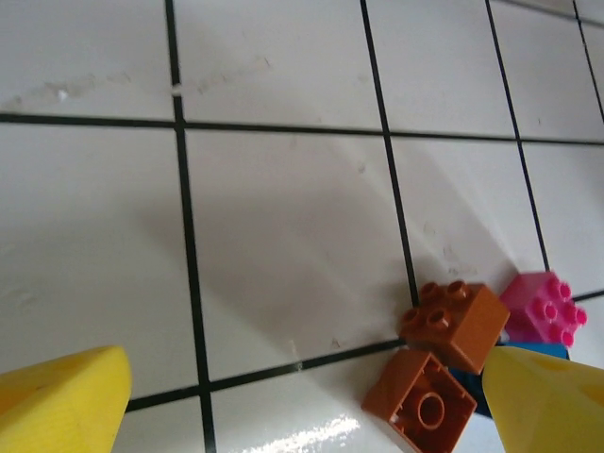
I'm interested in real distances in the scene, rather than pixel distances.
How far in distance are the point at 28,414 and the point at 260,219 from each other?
0.335ft

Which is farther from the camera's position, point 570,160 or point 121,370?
point 570,160

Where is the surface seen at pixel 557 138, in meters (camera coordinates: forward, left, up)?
(0.244, -0.170, 0.060)

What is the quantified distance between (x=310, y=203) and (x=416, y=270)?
0.205 feet

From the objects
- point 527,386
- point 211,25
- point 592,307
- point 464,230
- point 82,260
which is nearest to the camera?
point 527,386

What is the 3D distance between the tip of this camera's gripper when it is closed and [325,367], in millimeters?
64

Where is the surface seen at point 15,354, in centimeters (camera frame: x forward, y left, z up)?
(11.4, 8.8, -3.9)

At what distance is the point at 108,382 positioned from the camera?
0.278 ft

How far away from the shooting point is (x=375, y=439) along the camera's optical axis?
0.156 metres

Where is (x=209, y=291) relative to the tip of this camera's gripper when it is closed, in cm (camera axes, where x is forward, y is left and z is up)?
(4.6, 3.5, 1.1)

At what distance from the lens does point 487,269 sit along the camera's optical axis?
0.649 ft

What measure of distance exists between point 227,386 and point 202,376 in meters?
0.010

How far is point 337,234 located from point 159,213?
2.94 inches

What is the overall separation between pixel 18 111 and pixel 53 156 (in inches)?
0.72

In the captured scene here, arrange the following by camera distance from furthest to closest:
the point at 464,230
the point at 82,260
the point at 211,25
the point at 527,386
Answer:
the point at 464,230 → the point at 211,25 → the point at 82,260 → the point at 527,386

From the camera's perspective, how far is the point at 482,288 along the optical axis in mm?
153

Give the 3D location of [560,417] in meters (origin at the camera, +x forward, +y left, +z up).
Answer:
(0.068, -0.048, -0.035)

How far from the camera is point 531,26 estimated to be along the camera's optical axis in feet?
0.837

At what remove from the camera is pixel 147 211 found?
0.448 ft

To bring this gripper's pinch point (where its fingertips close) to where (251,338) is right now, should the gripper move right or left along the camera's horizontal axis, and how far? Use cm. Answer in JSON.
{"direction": "left", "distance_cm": 2.0}

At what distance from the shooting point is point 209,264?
14.2 centimetres

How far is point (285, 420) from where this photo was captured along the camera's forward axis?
14.3 centimetres

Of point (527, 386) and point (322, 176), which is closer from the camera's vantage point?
point (527, 386)

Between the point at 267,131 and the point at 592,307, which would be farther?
the point at 592,307

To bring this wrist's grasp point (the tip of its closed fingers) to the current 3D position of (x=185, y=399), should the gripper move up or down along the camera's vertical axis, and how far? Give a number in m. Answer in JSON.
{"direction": "down", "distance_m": 0.026}

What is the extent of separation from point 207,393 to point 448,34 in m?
0.229

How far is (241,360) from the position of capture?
0.140 meters
